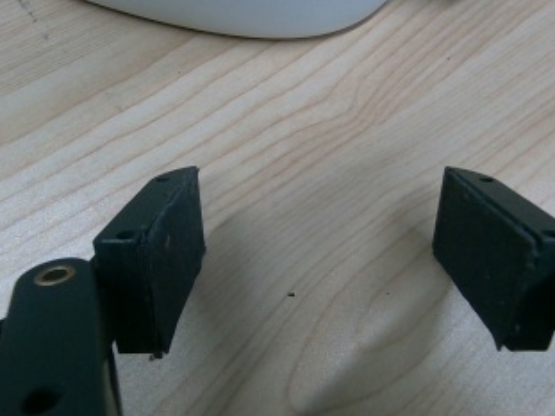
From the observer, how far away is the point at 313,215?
0.110 m

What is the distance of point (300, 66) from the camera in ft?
0.440

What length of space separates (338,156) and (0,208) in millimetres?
99

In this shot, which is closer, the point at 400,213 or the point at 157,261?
the point at 157,261

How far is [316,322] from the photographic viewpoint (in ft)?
0.319

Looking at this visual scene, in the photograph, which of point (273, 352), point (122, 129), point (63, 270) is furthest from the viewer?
point (122, 129)

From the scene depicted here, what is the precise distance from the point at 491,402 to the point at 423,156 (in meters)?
0.069

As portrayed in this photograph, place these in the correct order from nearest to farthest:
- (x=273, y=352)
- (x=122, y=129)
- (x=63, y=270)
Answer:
(x=63, y=270)
(x=273, y=352)
(x=122, y=129)

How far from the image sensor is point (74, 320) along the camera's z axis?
0.057m

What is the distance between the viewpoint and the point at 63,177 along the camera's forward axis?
11.8 centimetres

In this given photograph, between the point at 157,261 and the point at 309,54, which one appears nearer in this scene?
the point at 157,261

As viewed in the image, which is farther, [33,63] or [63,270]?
[33,63]

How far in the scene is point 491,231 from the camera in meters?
0.071

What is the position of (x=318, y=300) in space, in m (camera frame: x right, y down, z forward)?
(0.011, 0.024, 0.100)

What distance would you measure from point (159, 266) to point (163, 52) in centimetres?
9.5

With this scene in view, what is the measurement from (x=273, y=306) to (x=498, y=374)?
5.7 centimetres

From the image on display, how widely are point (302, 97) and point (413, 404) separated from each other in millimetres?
95

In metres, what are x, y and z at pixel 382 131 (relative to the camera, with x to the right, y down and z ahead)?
(0.034, -0.025, 0.122)

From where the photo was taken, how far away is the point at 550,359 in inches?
3.58

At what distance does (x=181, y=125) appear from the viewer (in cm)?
12.5

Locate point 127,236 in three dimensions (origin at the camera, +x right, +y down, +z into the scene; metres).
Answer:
(-0.026, 0.005, 0.069)

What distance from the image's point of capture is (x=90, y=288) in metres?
0.064

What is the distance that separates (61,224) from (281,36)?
93 mm
